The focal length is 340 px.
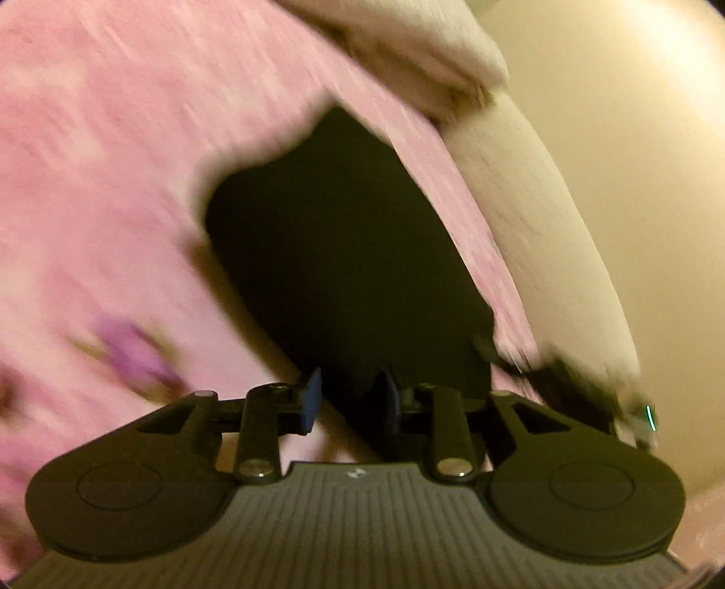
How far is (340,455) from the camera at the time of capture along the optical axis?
17.1 cm

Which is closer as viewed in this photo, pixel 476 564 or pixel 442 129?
pixel 476 564

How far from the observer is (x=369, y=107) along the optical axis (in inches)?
21.82

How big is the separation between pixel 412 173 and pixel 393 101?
0.290m

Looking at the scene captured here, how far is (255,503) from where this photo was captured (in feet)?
0.162

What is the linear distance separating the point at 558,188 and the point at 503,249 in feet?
0.846

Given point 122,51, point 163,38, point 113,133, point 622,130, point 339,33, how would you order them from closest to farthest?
1. point 113,133
2. point 122,51
3. point 163,38
4. point 339,33
5. point 622,130

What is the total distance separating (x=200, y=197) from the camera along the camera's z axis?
0.186 meters

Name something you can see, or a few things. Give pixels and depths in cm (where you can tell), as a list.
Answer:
- black garment (345,254)
- pink bedspread (100,181): 13.2 cm
- cream blanket (535,218): 77.9 cm

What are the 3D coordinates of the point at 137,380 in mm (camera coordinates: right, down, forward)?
(-92, 37, 113)

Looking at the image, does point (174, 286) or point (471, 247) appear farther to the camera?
point (471, 247)

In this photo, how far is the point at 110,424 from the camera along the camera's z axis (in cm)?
9.6

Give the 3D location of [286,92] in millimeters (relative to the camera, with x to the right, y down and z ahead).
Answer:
(-87, -235, 345)

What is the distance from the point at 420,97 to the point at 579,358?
0.798 m

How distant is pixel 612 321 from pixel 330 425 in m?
0.815

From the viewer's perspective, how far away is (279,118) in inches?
12.08

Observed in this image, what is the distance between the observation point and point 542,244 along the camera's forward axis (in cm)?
75.9

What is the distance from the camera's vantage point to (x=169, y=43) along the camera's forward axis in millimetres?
217
